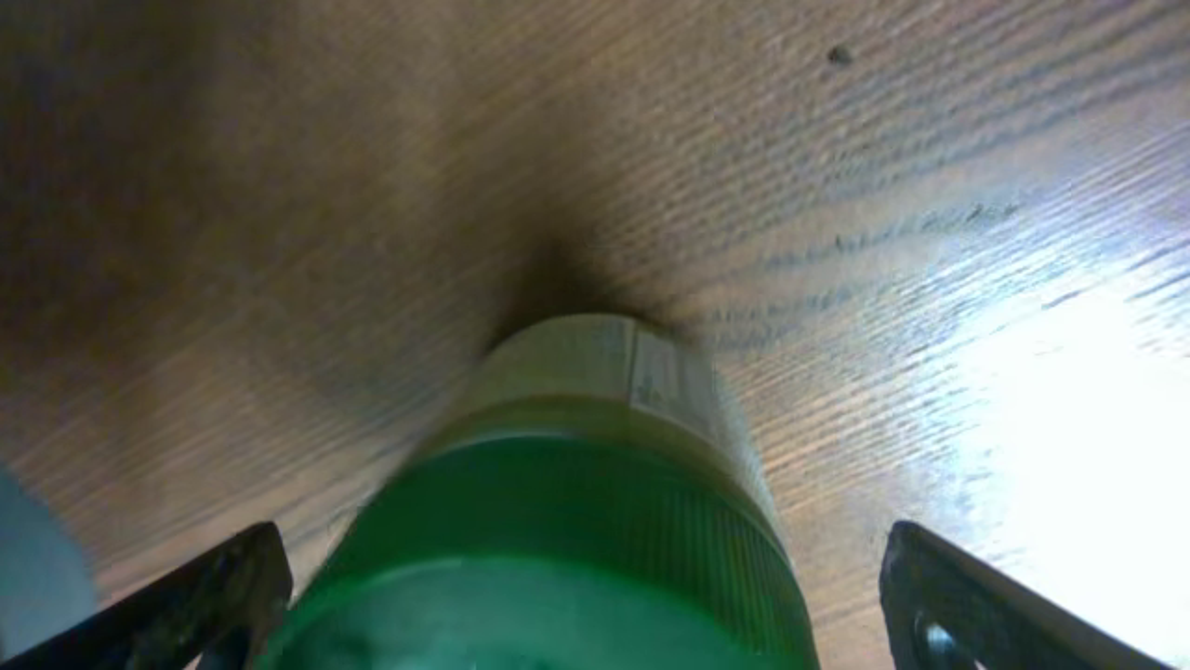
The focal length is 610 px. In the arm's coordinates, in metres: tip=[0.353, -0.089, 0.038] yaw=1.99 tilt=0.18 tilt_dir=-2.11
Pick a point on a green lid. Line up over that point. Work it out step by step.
Green lid: at (556, 540)
Spot straight below the gripper: (611, 425)
Offset right in the image ~ 0.001 m
Offset up in the image ~ 0.026 m (as if seen from straight overhead; perspective puts the point's pixel below the landing spot)
Image right, in the arm's axes = (cos(yaw), sin(yaw)) = (cos(1.99), sin(1.99)) = (-0.407, 0.913)
Image up, in the arm's axes = (-sin(yaw), cos(yaw)) = (-0.913, -0.407)
Move = offset right * image right + offset up * image up = 0.001 * (-0.407, 0.913) + 0.026 * (-0.913, -0.407) = (-0.024, -0.010) m
Target = tip + move = (0.353, -0.089) + (-0.024, -0.010) = (0.329, -0.099) m
Length of the move = sqrt((-0.024)**2 + (-0.010)**2) = 0.026 m
Lined up before the move (within 0.02 m)? 0.026 >= 0.02, so no
